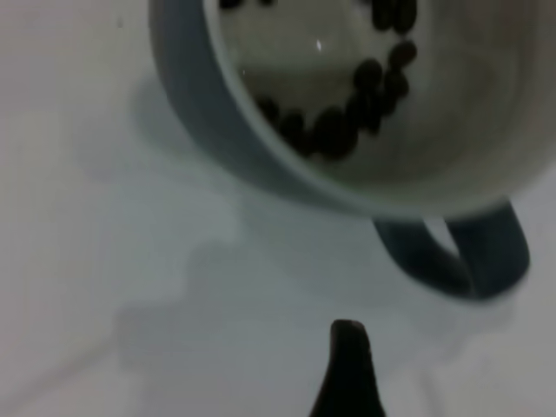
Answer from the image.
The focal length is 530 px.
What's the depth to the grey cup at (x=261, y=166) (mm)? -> Around 184 millimeters.
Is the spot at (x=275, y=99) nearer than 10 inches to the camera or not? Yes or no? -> Yes
